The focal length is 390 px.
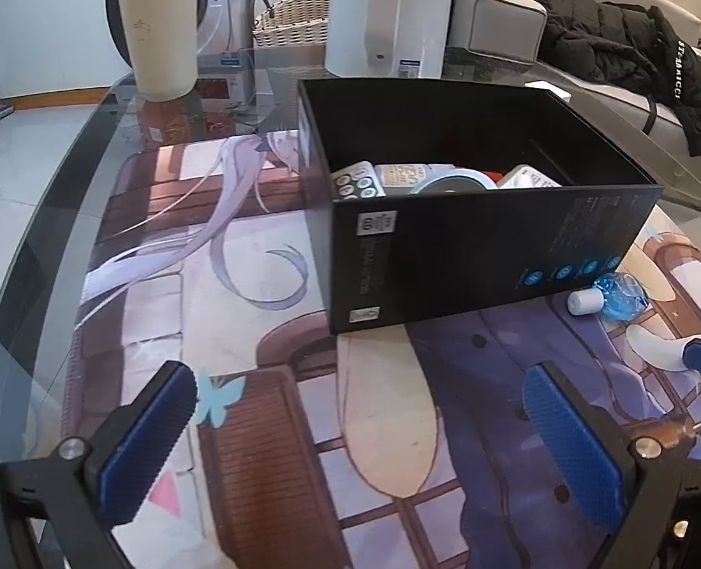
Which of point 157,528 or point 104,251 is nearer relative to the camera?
point 157,528

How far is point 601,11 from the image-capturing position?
2.749 ft

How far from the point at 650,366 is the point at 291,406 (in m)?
0.19

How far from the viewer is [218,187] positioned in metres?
0.24

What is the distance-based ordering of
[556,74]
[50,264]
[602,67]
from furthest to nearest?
[602,67], [556,74], [50,264]

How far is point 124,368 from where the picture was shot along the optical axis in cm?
15.4

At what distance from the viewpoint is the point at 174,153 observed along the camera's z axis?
0.27 metres

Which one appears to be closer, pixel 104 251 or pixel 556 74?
pixel 104 251

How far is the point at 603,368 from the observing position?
16.6 cm

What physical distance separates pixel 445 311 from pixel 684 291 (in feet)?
0.63

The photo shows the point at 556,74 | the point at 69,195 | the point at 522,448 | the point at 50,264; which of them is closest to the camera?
the point at 522,448

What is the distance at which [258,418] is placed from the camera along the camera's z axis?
14.7 cm

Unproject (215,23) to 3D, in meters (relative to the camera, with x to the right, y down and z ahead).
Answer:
(-0.437, -0.815, 0.984)

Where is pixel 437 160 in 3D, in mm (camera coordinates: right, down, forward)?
(59, -83, 251)

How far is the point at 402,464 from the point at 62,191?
29.9cm

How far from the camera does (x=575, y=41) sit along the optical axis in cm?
75.9

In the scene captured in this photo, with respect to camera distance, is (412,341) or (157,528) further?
(412,341)

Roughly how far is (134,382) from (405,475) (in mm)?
119

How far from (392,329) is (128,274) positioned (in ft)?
0.47

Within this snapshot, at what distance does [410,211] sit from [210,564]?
0.14 metres

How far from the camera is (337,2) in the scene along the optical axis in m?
0.34

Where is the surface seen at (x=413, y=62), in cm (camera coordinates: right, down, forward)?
(6.8, -24.0, 37.2)

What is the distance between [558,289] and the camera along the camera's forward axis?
7.69 inches
